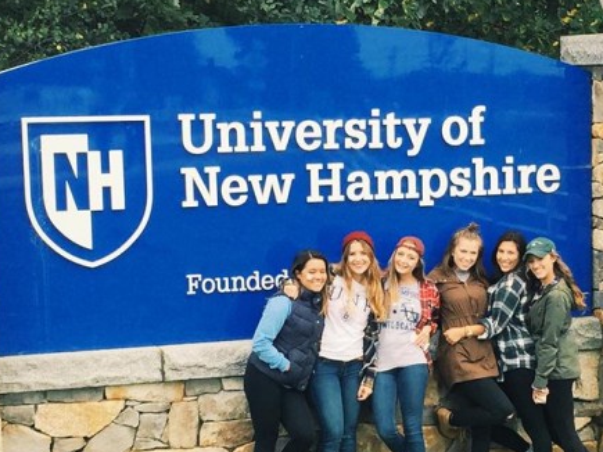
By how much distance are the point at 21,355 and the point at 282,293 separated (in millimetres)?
1303

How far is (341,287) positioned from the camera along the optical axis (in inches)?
254

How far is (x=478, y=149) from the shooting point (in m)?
6.89

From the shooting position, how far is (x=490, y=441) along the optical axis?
6.73 meters

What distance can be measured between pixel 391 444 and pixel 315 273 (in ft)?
3.15

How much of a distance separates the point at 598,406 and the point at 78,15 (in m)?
4.51

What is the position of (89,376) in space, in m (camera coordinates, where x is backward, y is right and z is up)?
(-6.27, -1.03, -0.73)

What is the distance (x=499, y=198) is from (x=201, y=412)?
196cm

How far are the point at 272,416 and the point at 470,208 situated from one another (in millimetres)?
1579

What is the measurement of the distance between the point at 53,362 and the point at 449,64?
8.43 feet

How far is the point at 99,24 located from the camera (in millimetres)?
9122

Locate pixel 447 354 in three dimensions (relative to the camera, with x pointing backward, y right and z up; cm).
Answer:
(-665, 75, -66)

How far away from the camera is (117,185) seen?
6354 millimetres

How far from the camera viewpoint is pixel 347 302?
6426mm

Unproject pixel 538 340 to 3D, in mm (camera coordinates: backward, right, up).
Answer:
(-6587, 1217, -587)

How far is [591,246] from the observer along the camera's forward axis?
7.04 meters

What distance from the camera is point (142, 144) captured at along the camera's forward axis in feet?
21.0

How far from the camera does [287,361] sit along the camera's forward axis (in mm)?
6260
